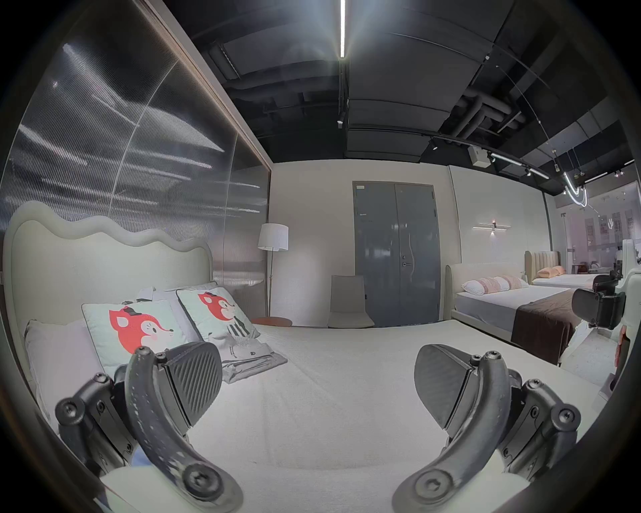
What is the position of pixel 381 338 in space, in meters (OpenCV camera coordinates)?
(0.365, 0.498, 1.040)

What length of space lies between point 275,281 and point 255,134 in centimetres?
290.5

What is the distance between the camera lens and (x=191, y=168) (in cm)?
118.2

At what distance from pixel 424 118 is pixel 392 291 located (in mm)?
2524

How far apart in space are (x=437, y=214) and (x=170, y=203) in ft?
11.437

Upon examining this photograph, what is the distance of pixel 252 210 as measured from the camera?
2419 mm

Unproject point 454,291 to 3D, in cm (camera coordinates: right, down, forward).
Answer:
(206.8, 53.8, 244.0)

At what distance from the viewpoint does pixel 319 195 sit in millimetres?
2934

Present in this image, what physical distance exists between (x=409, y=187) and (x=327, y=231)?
159.3cm

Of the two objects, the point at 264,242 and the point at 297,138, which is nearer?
the point at 264,242

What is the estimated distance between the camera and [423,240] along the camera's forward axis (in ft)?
9.077

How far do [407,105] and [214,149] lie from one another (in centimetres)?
216.8

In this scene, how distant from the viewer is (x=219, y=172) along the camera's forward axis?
1585 millimetres

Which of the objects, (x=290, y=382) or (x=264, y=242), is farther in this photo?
(x=264, y=242)

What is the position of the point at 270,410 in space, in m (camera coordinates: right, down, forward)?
(-0.152, 0.468, 0.440)

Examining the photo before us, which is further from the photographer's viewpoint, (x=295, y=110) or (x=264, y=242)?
(x=295, y=110)

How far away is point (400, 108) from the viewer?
167.3 centimetres

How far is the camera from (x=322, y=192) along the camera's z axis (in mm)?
2936

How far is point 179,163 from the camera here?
1.033 metres

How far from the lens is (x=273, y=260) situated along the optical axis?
291.4 cm

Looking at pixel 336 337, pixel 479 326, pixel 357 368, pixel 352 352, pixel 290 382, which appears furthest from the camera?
pixel 479 326

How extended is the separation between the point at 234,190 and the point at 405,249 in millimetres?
2533

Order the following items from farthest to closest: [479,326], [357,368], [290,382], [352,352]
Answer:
1. [479,326]
2. [352,352]
3. [357,368]
4. [290,382]
